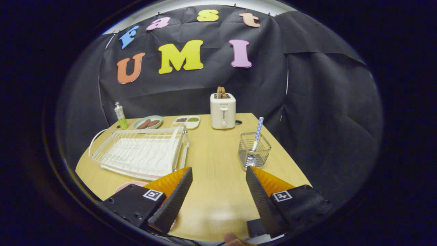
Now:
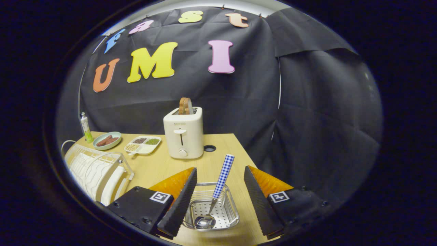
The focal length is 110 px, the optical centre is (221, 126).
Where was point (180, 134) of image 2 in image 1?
[223, 111]
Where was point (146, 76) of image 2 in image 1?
[177, 68]
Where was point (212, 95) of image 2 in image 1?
[235, 84]
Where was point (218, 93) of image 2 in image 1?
[239, 82]
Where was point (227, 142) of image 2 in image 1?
[248, 119]
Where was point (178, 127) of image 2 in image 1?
[223, 106]
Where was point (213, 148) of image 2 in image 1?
[240, 122]
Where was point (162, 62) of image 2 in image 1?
[192, 56]
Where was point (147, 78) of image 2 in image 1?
[179, 70]
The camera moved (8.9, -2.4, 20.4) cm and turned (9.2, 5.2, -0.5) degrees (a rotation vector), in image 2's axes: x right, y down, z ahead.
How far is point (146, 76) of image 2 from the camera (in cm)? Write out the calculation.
Same point in image 1: (177, 68)
Lens distortion: too large to triangulate
Depth: about 50.0 cm
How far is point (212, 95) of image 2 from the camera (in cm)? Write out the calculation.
Same point in image 1: (235, 84)
Lens distortion: too large to triangulate
Depth: about 64.5 cm
